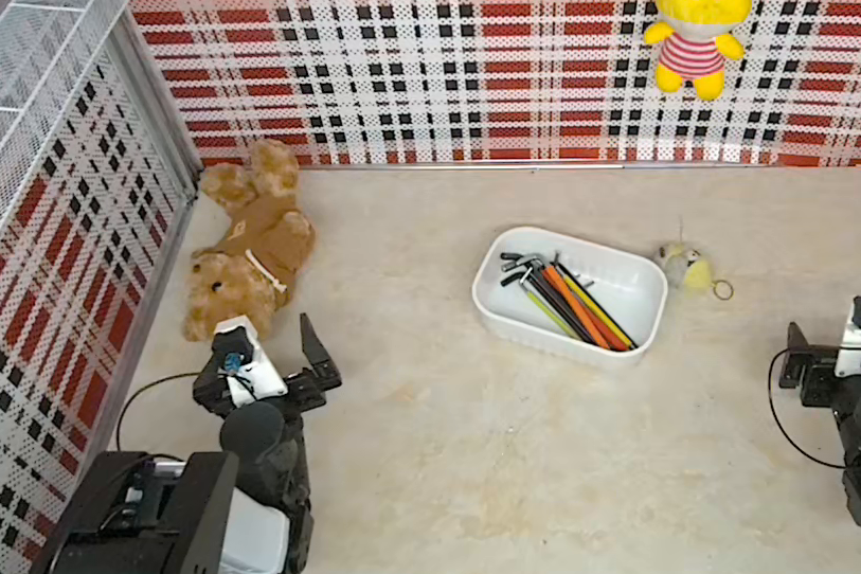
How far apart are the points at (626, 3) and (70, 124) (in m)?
0.739
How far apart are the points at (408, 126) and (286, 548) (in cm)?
72.6
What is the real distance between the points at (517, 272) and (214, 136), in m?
0.555
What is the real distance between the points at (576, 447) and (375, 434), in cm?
24.8
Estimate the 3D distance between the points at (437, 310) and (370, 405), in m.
0.163
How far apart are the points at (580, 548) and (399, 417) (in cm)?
27.4
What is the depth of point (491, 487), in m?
0.913
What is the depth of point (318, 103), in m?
1.202
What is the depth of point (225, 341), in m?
0.747
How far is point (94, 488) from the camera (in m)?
0.508
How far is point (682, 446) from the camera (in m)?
0.944
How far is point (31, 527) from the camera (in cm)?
88.8
